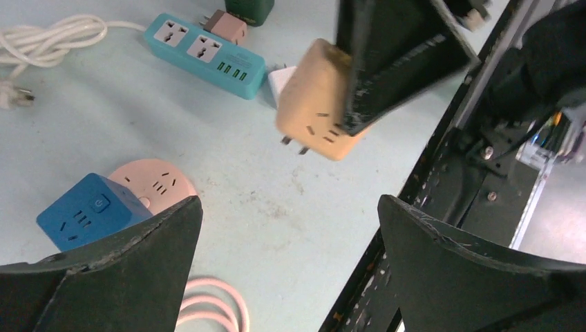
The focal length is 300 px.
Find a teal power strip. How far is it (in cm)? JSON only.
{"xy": [192, 48], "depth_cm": 37.3}
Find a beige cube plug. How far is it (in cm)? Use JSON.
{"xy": [312, 98], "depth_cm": 18.3}
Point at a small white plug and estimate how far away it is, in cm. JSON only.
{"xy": [17, 96], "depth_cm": 36.0}
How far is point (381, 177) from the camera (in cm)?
36.6
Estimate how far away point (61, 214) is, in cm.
24.5
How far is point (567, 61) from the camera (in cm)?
27.6
